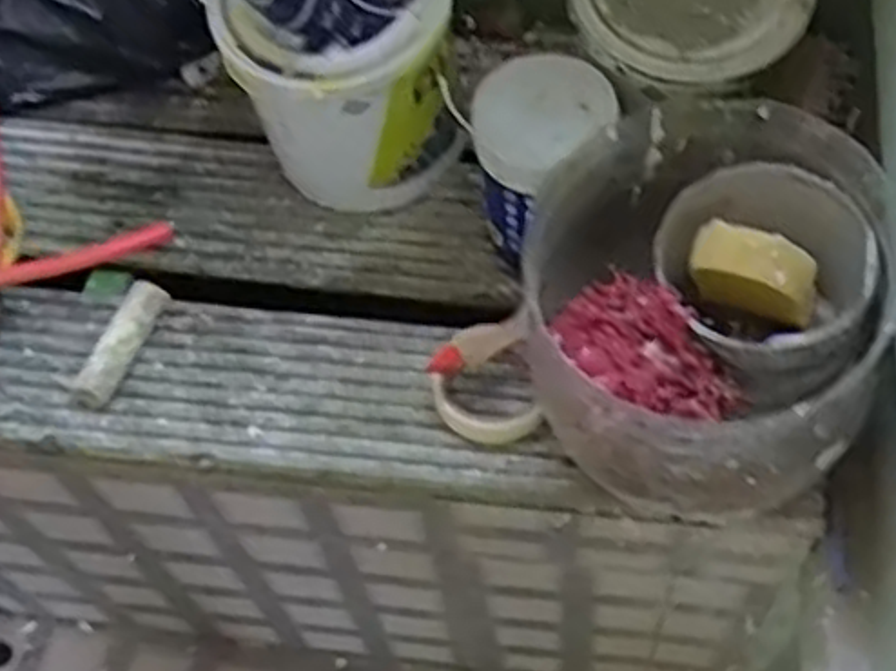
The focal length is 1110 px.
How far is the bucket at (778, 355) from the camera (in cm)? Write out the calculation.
Edge pixels: (709, 172), (847, 366)
Physical span ≈ 16.5 cm
Apparent span = √((847 - 709)² + (366 - 172)²) = 238 px
Distance = focal length × physical span / apparent span = 1110 × 16.5 / 238 = 77.0 cm
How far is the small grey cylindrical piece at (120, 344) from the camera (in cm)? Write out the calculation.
Edge pixels: (156, 285), (82, 405)
Physical span ≈ 11.3 cm
Apparent span = √((156 - 82)² + (405 - 285)²) = 141 px
Distance = focal length × physical span / apparent span = 1110 × 11.3 / 141 = 89.0 cm
